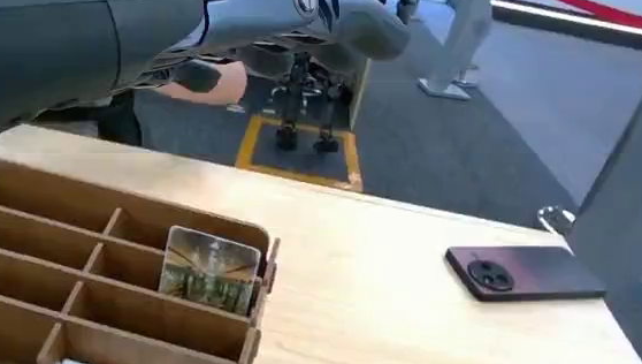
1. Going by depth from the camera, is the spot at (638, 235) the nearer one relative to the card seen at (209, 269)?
no
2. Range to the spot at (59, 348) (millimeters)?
244 mm
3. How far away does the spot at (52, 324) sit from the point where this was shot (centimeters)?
24.5 cm
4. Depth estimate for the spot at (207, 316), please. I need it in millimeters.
262 mm
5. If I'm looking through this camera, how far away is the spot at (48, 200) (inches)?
12.4 in
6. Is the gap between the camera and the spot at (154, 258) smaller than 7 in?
no
